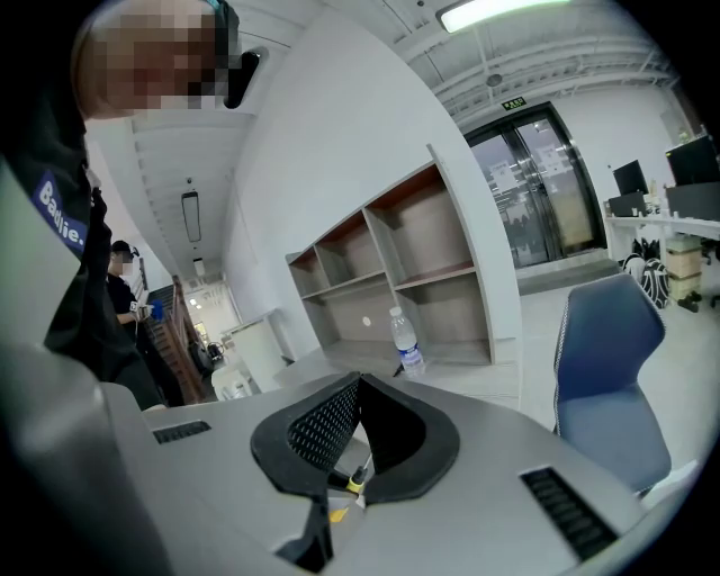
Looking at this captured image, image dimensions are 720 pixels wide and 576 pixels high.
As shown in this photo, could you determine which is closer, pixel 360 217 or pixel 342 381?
pixel 342 381

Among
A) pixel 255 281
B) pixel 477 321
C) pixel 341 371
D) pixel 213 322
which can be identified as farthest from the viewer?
pixel 213 322

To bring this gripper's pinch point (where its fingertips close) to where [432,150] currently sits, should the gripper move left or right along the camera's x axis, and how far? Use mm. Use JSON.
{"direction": "right", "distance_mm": 177}

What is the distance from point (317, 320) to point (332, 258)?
1.342ft

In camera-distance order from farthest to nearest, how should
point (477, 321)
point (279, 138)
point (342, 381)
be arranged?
point (279, 138) → point (477, 321) → point (342, 381)

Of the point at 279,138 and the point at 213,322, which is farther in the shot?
the point at 213,322

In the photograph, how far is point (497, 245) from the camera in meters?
0.396

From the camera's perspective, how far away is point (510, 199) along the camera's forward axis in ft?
6.669

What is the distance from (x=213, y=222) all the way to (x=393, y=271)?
3244 mm

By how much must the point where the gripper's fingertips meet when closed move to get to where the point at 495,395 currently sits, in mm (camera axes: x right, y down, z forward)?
(309, 189, 178)

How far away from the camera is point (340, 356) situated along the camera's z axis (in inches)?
31.31

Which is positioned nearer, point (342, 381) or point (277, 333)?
point (342, 381)

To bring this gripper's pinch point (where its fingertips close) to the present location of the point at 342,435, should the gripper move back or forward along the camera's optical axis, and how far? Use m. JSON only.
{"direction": "back", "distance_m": 0.024}

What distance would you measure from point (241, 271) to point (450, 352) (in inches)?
105.85

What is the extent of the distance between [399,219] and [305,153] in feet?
2.188

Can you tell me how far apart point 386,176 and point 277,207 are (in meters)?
0.869

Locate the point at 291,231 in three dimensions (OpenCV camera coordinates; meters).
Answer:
(-0.441, -0.364, 1.011)

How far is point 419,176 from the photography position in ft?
1.246

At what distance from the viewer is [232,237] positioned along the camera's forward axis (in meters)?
2.110

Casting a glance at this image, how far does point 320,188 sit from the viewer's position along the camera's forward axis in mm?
751

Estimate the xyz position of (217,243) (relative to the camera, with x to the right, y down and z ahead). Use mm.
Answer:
(-2952, -921, 2832)

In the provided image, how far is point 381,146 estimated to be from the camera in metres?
0.506

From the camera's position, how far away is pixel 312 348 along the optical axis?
1.329m

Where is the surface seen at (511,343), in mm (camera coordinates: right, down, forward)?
(458, 169, 405)

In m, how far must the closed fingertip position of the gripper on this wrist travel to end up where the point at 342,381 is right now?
0.013

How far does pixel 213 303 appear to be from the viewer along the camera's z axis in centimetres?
349.1

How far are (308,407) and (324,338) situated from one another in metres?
0.960
